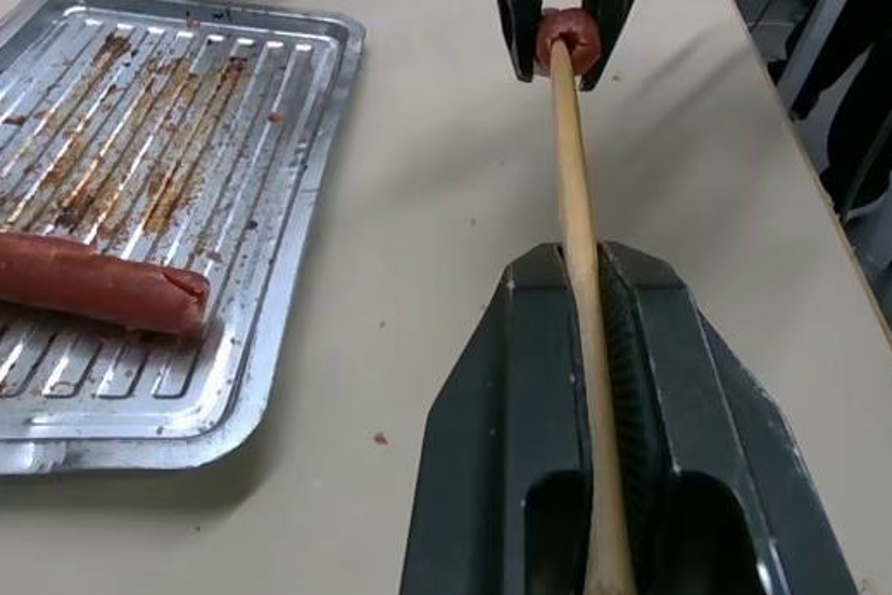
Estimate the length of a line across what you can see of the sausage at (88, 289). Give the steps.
True size ≈ 1.6 cm
Endpoints: (83, 315), (96, 254)
Size in the image = √((96 − 83)² + (315 − 254)²) = 62 px
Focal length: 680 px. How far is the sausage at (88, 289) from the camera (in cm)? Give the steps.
Distance = focal length × true size / size in the image = 680 × 1.6 / 62 = 17.5 cm
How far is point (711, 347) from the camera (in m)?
0.07
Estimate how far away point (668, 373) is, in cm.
6.7
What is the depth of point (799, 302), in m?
0.24
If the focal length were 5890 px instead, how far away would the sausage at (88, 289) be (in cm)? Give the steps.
Distance = focal length × true size / size in the image = 5890 × 1.6 / 62 = 152.0 cm
